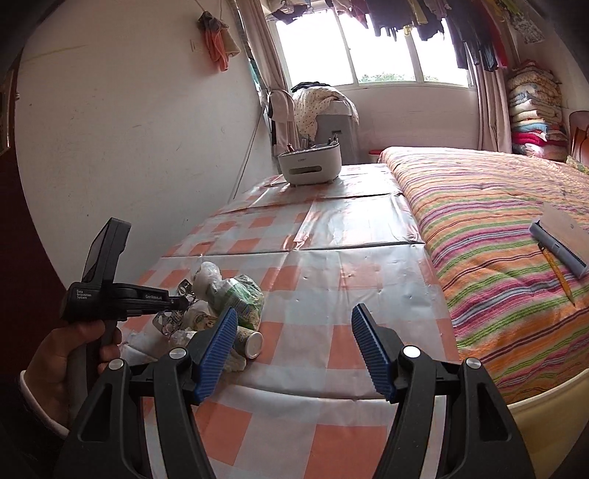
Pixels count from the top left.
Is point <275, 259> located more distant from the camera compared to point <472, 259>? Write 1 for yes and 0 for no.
1

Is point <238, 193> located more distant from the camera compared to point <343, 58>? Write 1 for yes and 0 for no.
0

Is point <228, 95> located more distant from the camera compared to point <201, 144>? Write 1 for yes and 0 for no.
1

